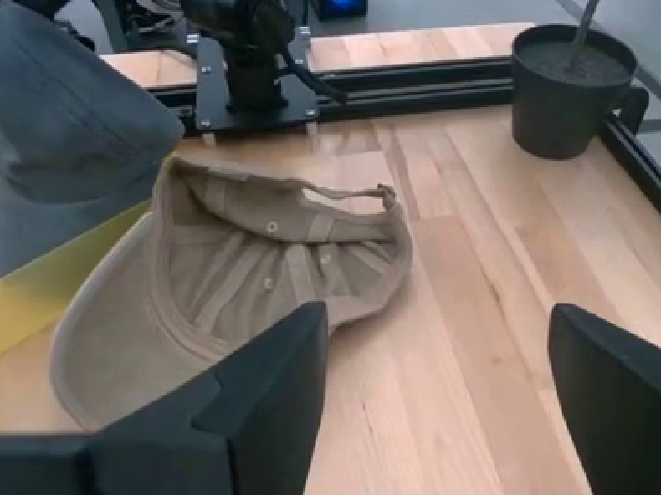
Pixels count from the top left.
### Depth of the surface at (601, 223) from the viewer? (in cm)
48.5 cm

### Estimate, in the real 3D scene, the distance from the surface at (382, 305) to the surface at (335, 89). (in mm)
306 mm

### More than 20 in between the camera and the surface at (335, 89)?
Yes

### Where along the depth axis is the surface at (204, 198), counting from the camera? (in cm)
44.9 cm

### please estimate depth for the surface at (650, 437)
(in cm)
6.8 cm

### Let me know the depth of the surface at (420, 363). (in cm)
39.7 cm

